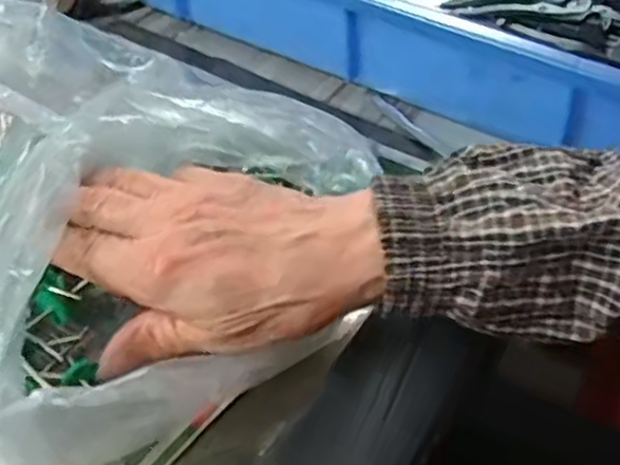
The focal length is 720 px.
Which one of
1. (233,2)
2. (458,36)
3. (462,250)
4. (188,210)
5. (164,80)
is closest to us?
(462,250)

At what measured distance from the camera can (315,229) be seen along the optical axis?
29.1 centimetres

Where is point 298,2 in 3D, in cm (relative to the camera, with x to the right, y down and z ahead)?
(-0.8, -14.9, 46.4)

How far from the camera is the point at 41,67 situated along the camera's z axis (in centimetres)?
41.2

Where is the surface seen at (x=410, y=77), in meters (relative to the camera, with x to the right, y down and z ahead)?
(0.064, -0.099, 0.454)

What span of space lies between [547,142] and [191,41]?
0.278 m

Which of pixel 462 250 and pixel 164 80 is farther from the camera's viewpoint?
pixel 164 80

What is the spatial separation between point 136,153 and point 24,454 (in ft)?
0.491

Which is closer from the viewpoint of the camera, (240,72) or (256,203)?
(256,203)

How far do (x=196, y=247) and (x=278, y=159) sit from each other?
0.105 metres

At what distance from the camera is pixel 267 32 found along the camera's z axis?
1.665ft

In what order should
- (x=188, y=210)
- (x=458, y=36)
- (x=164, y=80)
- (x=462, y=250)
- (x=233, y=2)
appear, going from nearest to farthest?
(x=462, y=250), (x=188, y=210), (x=458, y=36), (x=164, y=80), (x=233, y=2)

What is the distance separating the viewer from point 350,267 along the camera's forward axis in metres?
0.281

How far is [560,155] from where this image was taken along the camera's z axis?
0.300 meters

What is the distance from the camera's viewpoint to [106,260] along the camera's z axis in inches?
12.18

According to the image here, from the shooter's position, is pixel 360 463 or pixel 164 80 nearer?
pixel 360 463

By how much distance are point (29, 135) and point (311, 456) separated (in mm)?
208

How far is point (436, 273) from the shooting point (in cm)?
27.6

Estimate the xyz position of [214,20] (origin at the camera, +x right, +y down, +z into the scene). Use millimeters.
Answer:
(-69, -156, 534)

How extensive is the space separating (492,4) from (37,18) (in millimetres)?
322

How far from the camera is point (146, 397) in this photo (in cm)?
28.1

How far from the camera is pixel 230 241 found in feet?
0.957

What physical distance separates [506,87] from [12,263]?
27.4 cm
